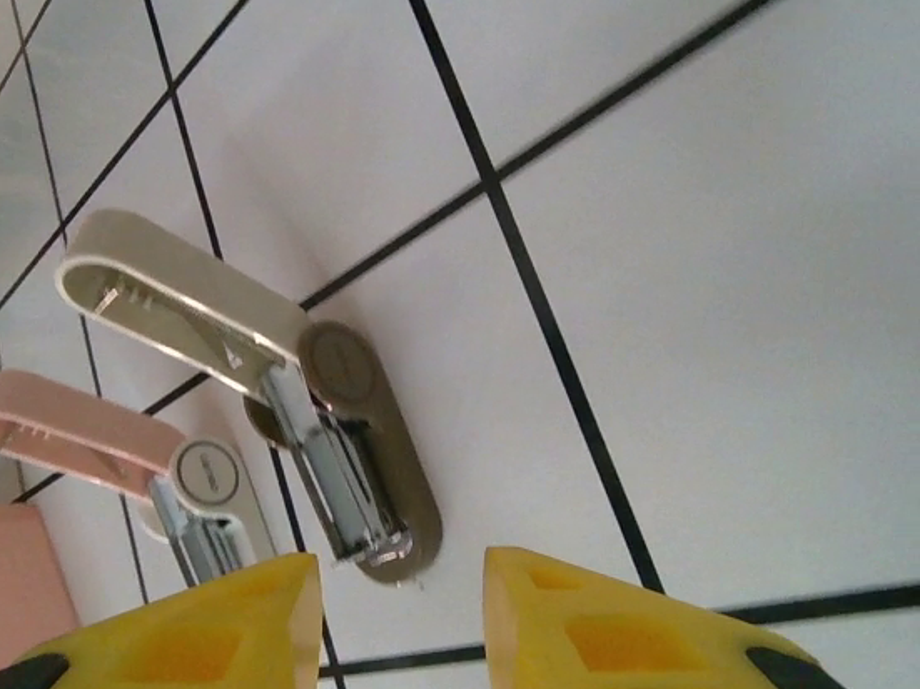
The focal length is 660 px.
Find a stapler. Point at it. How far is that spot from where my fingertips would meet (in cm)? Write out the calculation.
Where the fingertips would meet: at (399, 583), depth ≈ 9.3 cm
Stapler: at (309, 376), depth ≈ 15.5 cm
Ahead = object depth - fingertip depth = 15.5 - 9.3 = 6.2 cm
Right of the fingertips ≈ -2.0 cm
Down from the fingertips ≈ -2.6 cm
Distance = √(ahead² + right² + down²) = √(6.2² + (-2.0)² + (-2.6)²) = 7.0 cm
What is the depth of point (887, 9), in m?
0.103
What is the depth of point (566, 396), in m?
0.140
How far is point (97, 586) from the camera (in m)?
0.284
